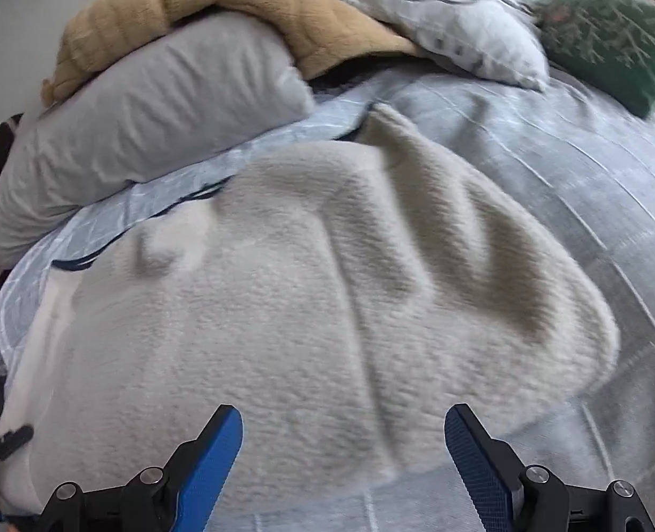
**need distance the point at (383,71) to the point at (503,148)
I need it in meters.**
0.341 metres

**Is the separation between the point at (607,282) and the camera under 0.3 metres?**
yes

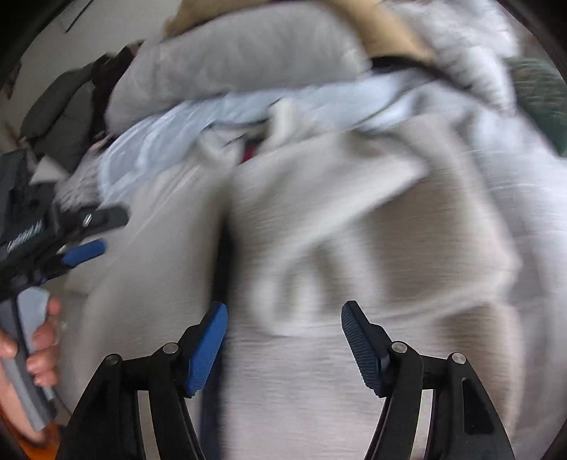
**need distance the point at (291,412) to the point at (364,152)
I need it in meters.**
0.277 metres

**Is the separation between the point at (222,405) and the camera under 0.12 metres?**
no

